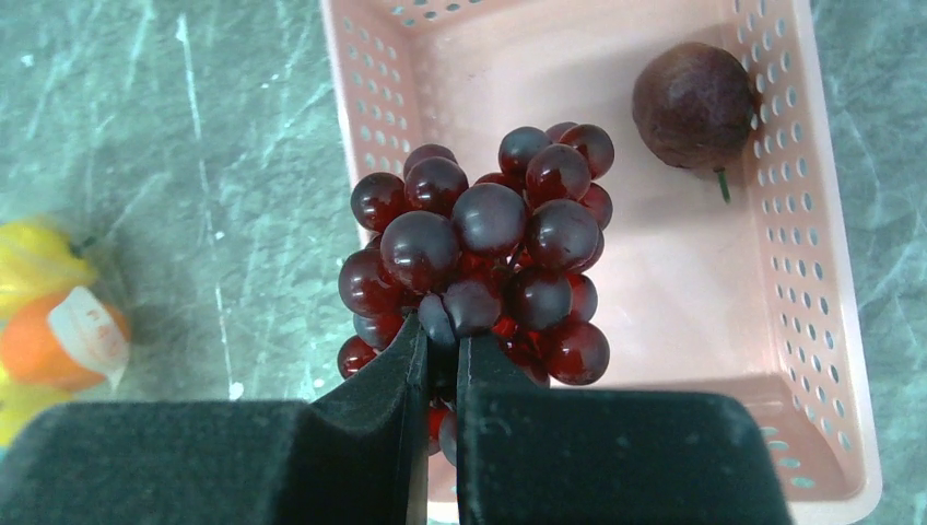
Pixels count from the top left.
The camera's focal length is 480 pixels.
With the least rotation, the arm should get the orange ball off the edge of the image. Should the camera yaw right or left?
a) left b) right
b
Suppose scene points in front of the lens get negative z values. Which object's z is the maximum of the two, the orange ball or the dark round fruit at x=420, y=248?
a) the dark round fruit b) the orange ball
a
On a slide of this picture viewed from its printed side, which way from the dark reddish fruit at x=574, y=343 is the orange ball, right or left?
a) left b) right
a
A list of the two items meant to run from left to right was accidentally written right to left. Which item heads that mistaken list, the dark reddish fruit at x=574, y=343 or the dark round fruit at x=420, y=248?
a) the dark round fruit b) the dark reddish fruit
b
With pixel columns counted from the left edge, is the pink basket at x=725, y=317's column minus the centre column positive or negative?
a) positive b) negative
a
